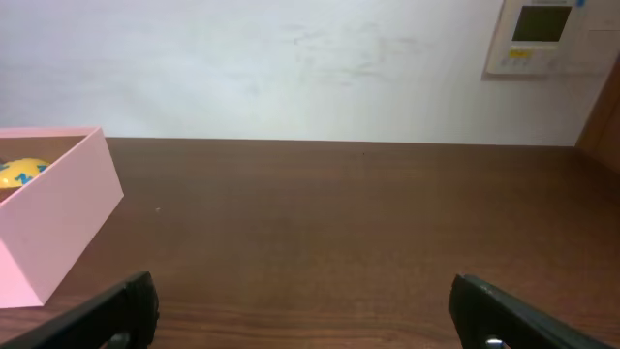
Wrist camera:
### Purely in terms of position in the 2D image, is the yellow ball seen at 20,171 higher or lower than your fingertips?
In the 2D image, the yellow ball seen at 20,171 appears higher than the fingertips.

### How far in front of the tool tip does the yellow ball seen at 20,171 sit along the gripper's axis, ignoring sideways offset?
10.0 inches along the approach axis.

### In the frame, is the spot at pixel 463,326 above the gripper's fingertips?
No.

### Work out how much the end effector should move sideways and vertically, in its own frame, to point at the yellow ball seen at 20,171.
It's 13.1 inches left and 3.0 inches down in the gripper's frame.

